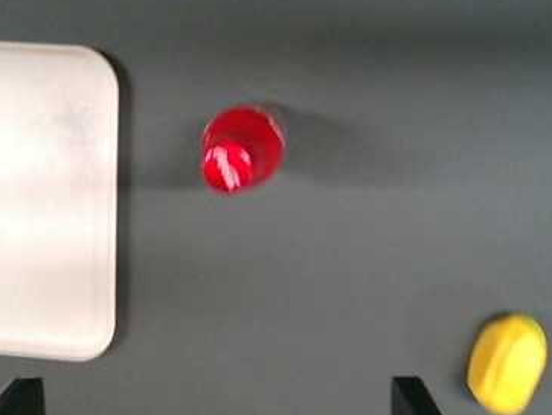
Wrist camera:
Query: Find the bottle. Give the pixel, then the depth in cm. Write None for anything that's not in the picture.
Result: (243, 148), 29.8 centimetres
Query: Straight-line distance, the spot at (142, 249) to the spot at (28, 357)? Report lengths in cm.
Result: About 14.8 centimetres
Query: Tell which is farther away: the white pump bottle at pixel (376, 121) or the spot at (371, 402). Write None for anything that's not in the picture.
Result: None
